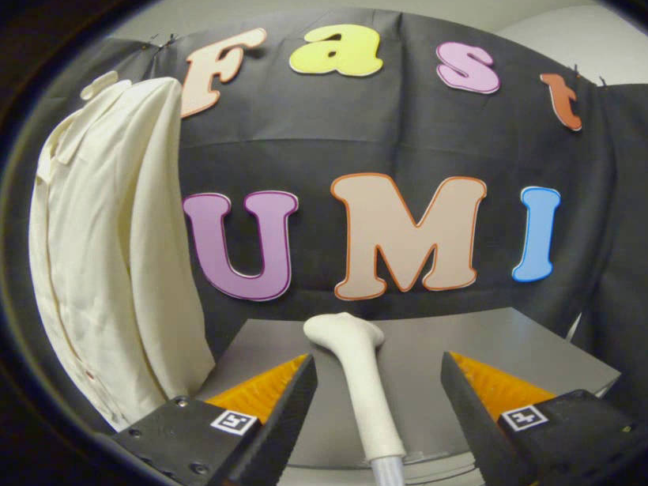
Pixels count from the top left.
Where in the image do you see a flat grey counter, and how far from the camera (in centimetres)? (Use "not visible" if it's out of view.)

column 553, row 361, 22.5 cm

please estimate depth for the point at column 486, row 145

It's about 47.4 cm away.

